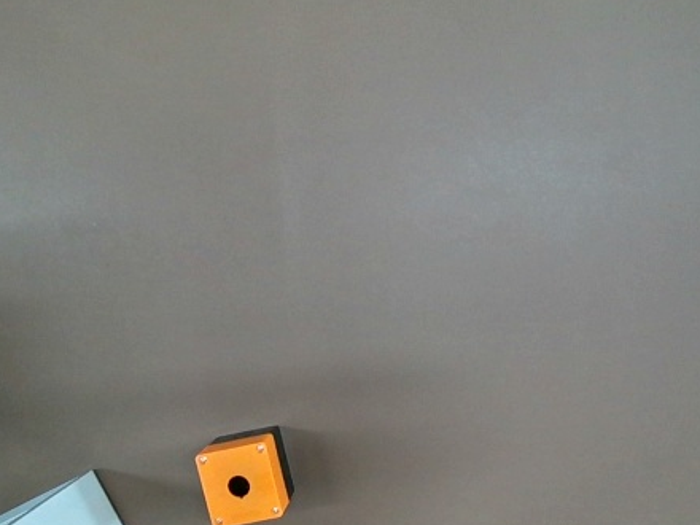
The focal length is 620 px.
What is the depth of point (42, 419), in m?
0.66
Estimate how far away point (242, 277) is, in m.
0.64
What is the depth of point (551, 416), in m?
0.65
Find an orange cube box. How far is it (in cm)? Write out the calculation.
Location: (247, 482)
Endpoints: (235, 435), (255, 520)
Size in pixels = √((255 − 235)² + (520 − 435)²) = 87 px
Physical size ≈ 8.5 cm
Depth = focal length × physical size / size in pixels = 620 × 8.5 / 87 = 60.6 cm
